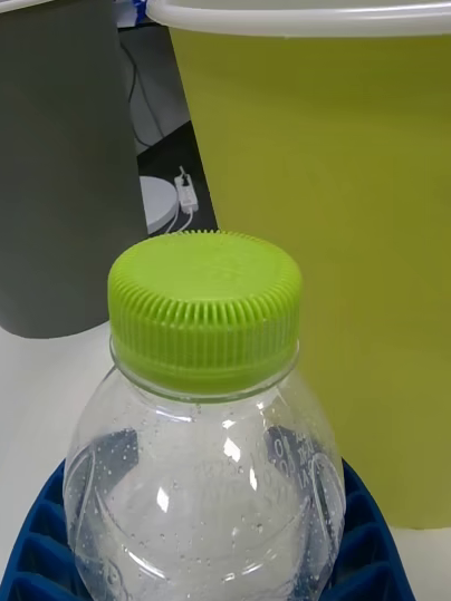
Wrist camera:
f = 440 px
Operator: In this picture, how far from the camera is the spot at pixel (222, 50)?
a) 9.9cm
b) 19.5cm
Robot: a
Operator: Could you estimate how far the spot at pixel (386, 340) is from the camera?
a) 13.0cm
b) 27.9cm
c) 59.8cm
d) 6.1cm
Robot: a
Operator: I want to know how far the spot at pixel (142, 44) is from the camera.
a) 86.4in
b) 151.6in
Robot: a
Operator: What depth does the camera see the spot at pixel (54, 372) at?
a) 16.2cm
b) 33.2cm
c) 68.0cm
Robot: b
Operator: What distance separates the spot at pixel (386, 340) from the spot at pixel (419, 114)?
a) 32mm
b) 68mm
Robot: b
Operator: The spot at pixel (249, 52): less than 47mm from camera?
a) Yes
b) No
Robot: b
